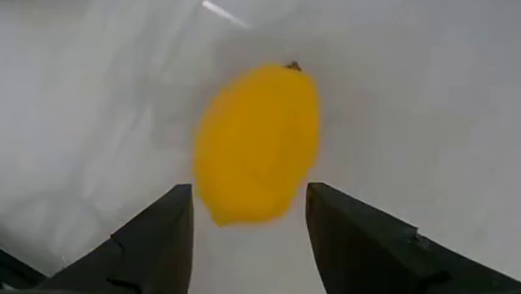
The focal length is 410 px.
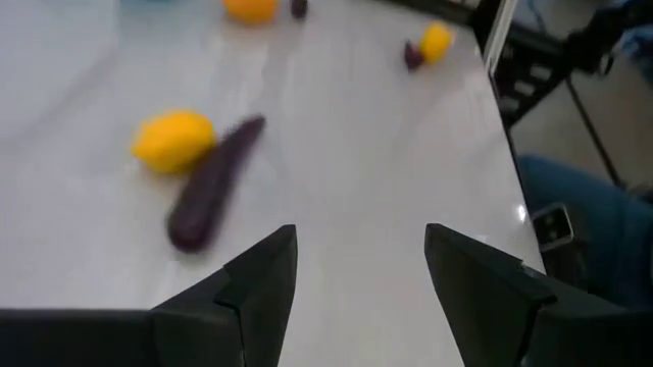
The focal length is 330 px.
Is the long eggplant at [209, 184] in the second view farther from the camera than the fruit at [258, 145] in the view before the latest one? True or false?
True.
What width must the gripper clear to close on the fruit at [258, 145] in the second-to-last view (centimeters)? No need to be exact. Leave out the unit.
5
